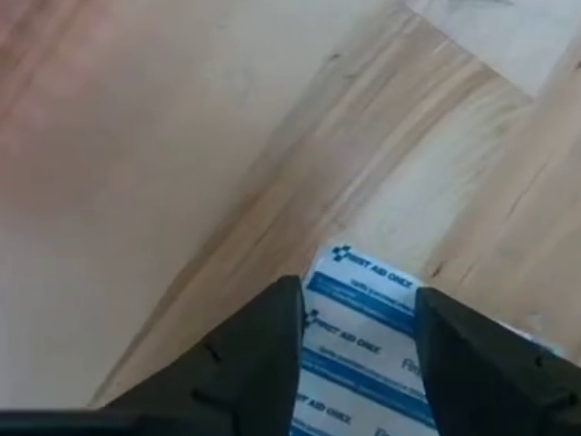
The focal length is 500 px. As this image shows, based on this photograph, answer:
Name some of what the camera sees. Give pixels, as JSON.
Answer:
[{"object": "white-blue sachet", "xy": [356, 355]}]

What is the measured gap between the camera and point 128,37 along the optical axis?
8.1cm

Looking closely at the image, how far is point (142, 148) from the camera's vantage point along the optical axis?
0.082 metres

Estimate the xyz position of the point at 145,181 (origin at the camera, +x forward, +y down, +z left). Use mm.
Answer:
(81, -6, 23)

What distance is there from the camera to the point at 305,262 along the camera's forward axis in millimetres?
81

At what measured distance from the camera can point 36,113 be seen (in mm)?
82

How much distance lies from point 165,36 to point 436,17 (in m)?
0.044

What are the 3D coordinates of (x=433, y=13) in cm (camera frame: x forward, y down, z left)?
(8.0, -3.3, -2.3)

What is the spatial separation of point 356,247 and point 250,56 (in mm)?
35

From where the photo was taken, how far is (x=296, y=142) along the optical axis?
0.080 m

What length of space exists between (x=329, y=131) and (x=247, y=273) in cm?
2.6

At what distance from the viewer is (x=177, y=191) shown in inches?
3.18

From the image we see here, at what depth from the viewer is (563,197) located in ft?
0.267

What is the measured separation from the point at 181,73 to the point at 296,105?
2.0cm

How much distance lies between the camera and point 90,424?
35 mm
